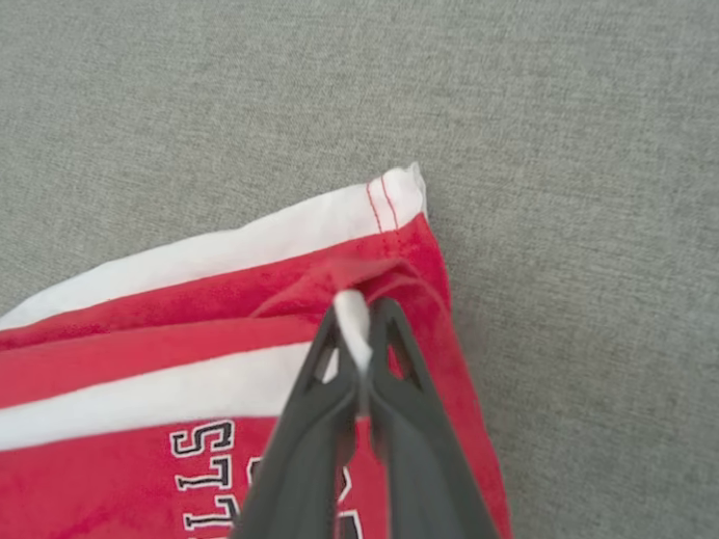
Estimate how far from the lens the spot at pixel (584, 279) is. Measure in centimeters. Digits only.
14.0
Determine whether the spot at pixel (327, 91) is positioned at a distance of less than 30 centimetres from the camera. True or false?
true
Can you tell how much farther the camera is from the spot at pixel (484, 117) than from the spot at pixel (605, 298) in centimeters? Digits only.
2.1
